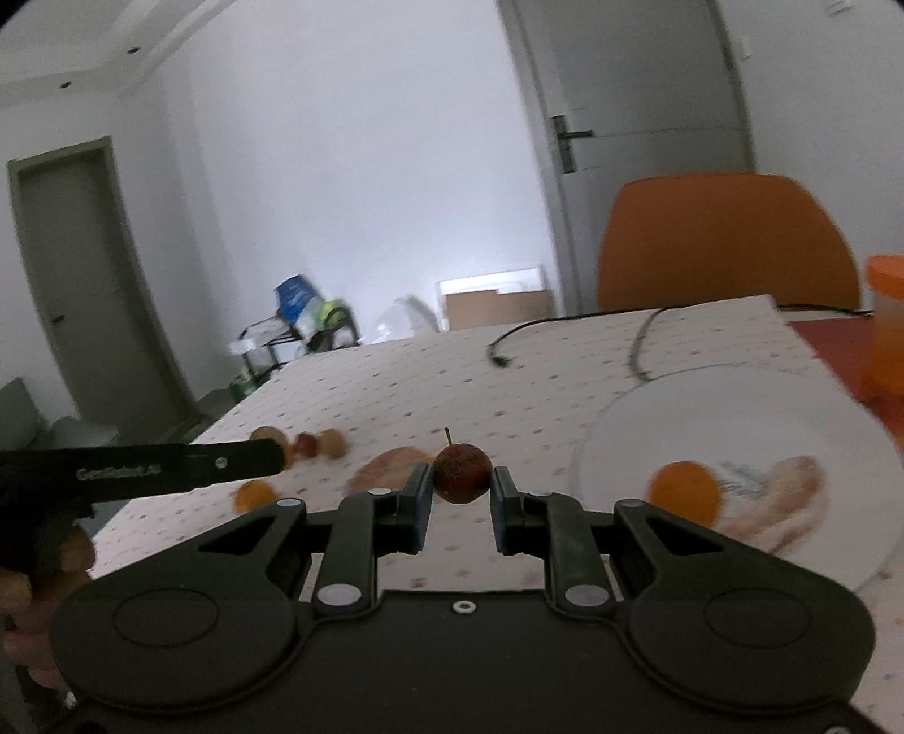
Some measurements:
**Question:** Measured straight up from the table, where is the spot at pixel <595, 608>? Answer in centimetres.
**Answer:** It's 13.7 cm up.

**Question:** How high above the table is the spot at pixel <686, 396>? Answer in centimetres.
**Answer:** It's 2.7 cm up.

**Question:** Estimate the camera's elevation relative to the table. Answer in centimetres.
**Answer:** The camera is at 19.4 cm.

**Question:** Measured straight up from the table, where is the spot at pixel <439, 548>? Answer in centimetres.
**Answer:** Its height is 0.0 cm.

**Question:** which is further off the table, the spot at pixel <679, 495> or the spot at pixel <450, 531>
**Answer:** The spot at pixel <679, 495> is higher.

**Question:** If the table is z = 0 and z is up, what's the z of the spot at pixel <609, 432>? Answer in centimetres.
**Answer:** Its height is 3.1 cm.

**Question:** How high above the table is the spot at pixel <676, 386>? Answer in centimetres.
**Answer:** It's 3.3 cm up.

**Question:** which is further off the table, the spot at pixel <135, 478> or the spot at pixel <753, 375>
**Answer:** It's the spot at pixel <135, 478>.

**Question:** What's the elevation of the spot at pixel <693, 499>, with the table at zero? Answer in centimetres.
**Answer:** It's 3.2 cm up.

